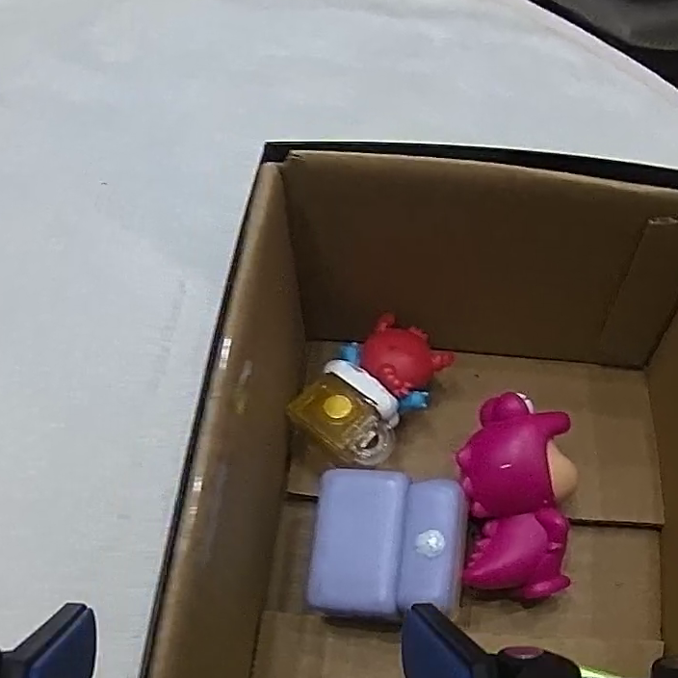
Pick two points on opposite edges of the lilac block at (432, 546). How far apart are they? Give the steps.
Actual span ≈ 1.7 cm
Endpoints: (402, 543), (462, 550)
Span in the image = √((462 − 402)² + (550 − 543)²) = 60 px
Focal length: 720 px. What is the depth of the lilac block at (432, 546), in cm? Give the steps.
Distance = focal length × actual span / span in the image = 720 × 1.7 / 60 = 20.4 cm
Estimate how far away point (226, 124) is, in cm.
35.7
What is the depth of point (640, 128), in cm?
31.3
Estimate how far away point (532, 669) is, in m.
0.092
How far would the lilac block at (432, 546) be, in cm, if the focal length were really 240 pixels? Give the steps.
Distance = focal length × actual span / span in the image = 240 × 1.7 / 60 = 6.8 cm
